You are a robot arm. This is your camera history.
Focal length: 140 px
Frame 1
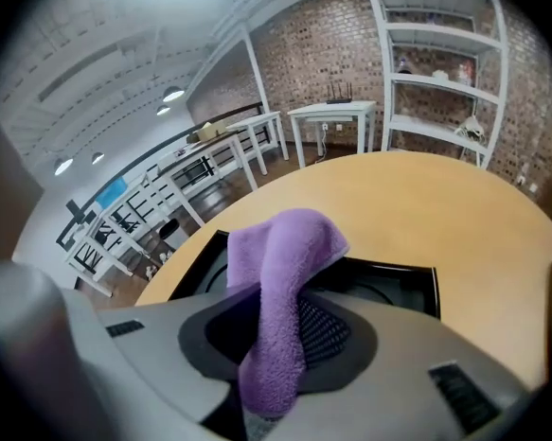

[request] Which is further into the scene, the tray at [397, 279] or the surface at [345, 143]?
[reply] the surface at [345, 143]
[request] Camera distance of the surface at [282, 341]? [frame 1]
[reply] roughly 0.08 m
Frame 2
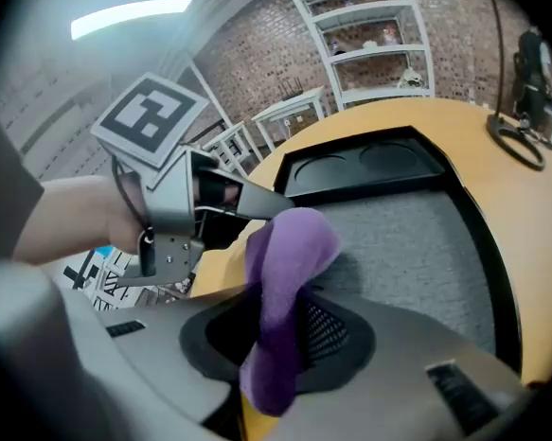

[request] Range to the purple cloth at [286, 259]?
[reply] roughly 0.09 m
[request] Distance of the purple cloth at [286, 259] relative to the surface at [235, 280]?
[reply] roughly 0.10 m
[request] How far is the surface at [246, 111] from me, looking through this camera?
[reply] roughly 2.19 m
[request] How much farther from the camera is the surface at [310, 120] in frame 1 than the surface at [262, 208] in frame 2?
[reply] 1.14 m
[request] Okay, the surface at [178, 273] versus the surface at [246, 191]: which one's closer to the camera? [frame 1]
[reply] the surface at [178, 273]
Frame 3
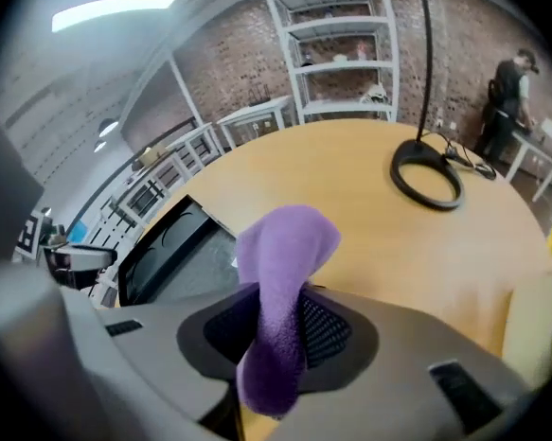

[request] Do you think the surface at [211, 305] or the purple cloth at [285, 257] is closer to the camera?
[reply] the surface at [211, 305]
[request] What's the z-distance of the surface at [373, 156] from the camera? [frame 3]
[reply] roughly 0.24 m
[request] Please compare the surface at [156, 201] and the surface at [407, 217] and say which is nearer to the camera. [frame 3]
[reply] the surface at [407, 217]
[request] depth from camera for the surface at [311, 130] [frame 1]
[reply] roughly 2.07 m
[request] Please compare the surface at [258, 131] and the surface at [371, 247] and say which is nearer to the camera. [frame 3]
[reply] the surface at [371, 247]
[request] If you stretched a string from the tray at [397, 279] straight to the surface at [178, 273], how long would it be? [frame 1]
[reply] roughly 0.27 m
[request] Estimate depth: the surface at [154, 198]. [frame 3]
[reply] roughly 2.05 m
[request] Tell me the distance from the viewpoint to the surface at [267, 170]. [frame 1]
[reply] roughly 2.05 m
